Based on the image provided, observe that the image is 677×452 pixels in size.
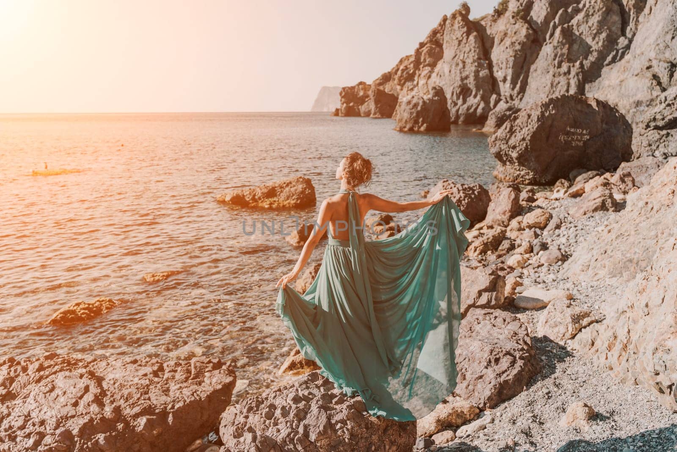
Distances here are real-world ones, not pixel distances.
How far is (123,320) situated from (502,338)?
8.65 m

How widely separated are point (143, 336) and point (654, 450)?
927 cm

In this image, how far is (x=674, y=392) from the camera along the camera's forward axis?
445 cm

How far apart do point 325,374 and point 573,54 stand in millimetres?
60869

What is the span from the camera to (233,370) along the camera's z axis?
22.6 feet

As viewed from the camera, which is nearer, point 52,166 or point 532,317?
point 532,317

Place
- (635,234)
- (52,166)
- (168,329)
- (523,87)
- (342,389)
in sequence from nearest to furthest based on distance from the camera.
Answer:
(342,389) < (635,234) < (168,329) < (52,166) < (523,87)

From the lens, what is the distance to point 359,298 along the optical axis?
488cm

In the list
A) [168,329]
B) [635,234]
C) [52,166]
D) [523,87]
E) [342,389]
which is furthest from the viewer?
[523,87]

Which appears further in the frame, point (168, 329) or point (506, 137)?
point (506, 137)

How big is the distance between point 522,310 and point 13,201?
28.9 m

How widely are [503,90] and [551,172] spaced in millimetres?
50784

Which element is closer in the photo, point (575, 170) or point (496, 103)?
point (575, 170)

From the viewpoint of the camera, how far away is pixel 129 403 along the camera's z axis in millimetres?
5805

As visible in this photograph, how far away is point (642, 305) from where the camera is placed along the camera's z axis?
5336 millimetres

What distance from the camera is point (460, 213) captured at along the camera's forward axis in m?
5.31

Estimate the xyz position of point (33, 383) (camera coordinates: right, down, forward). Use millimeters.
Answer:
(-4240, 2186, 6121)

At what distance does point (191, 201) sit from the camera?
24.7 metres

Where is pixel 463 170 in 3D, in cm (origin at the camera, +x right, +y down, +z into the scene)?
(879, -391, 3086)

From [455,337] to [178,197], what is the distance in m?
23.5

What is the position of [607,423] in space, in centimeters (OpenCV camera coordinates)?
(282, 207, 463)

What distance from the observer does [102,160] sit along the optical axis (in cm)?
4528

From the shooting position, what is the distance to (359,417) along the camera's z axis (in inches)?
176
